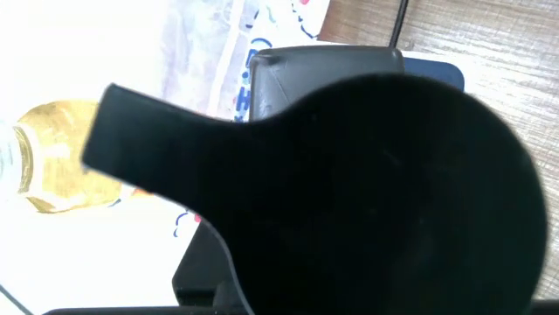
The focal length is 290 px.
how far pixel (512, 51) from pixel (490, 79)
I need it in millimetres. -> Approximately 20 millimetres.
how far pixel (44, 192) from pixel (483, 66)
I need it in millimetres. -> Approximately 260 millimetres.
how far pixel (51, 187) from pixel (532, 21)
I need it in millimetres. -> Approximately 285 millimetres.
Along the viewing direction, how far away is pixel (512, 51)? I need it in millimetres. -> Approximately 183 millimetres.
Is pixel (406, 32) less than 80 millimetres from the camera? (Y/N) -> N.
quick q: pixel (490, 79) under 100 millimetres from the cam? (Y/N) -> N.
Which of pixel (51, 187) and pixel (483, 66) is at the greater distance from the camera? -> Pixel (483, 66).
